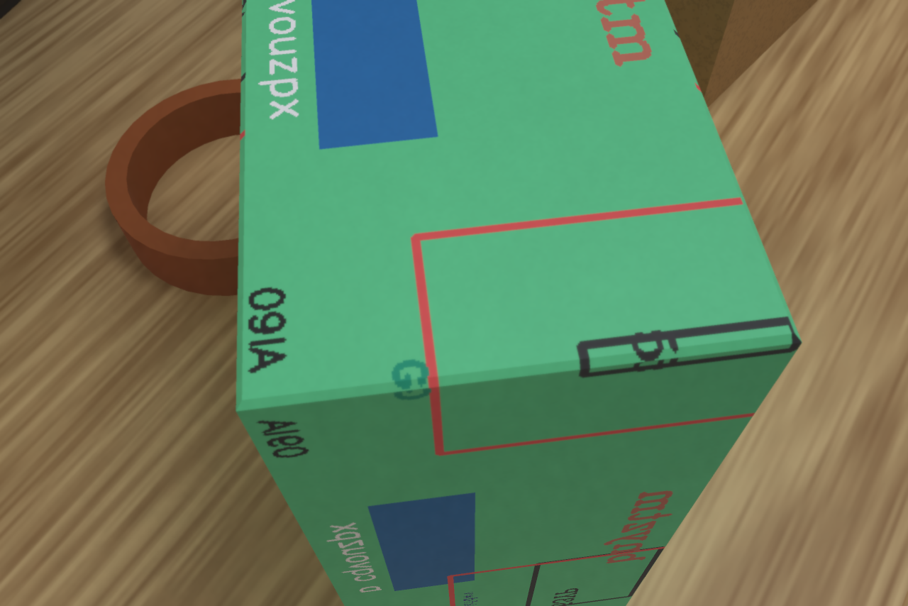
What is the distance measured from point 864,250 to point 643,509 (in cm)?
23.9

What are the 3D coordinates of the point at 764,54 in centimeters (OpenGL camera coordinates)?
(14.3, 11.5, -38.6)

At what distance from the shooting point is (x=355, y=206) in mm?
99

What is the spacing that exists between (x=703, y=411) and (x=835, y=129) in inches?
11.96

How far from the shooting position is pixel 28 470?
0.930 ft

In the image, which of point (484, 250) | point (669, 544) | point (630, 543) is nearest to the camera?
point (484, 250)

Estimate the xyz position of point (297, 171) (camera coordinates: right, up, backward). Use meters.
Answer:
(-0.019, 0.016, -0.103)

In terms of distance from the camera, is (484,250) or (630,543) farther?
(630,543)

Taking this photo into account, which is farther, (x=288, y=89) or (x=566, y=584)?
(x=566, y=584)

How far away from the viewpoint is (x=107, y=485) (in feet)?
0.92

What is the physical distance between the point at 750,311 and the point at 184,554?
0.23m

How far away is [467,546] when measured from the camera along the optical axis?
0.14 metres

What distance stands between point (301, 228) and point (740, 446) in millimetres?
225

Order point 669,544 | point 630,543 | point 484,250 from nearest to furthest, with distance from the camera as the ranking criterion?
point 484,250
point 630,543
point 669,544

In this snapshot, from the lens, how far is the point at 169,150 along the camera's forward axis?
0.35m

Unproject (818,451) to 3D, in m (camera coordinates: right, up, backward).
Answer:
(0.123, -0.050, -0.282)

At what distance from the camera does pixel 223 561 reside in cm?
26.6

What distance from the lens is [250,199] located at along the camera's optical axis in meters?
0.10

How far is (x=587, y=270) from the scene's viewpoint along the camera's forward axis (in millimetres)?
94

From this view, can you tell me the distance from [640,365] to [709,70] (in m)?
0.29

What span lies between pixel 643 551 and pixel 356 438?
8.0 cm

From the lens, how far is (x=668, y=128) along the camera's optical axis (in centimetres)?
10.5
